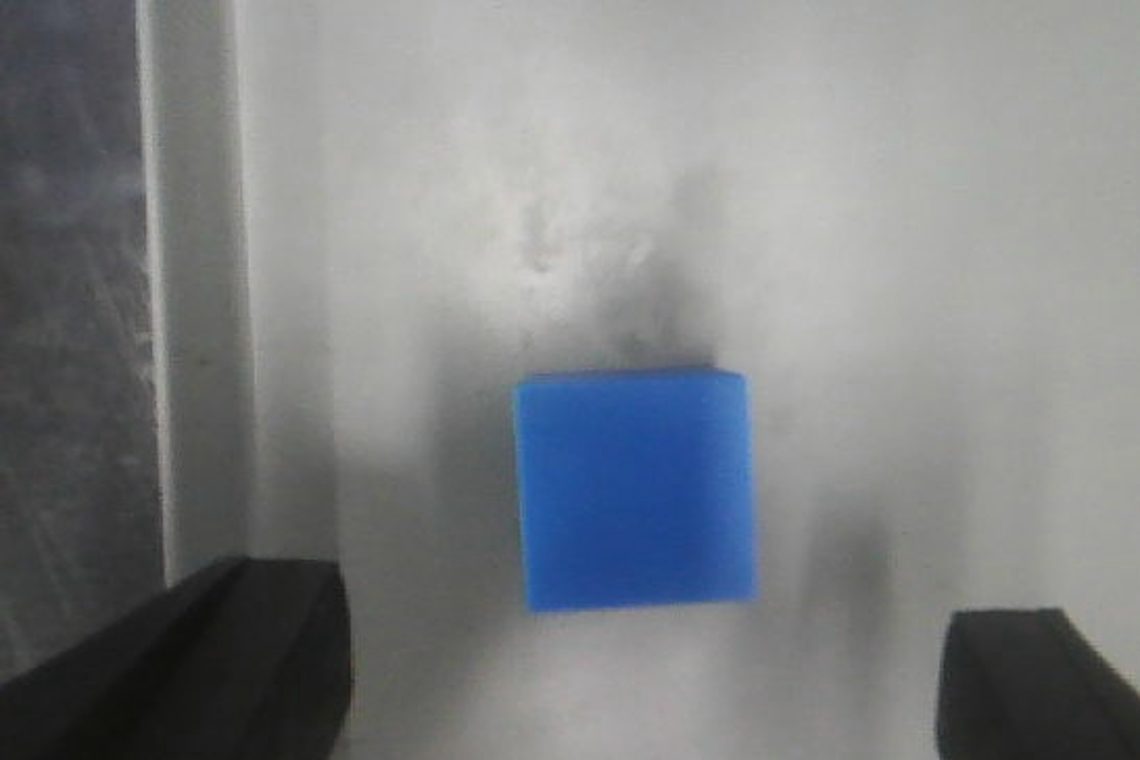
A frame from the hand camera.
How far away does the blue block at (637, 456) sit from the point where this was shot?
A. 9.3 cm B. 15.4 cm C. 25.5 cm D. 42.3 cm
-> B
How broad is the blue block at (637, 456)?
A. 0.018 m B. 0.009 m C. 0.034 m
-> C
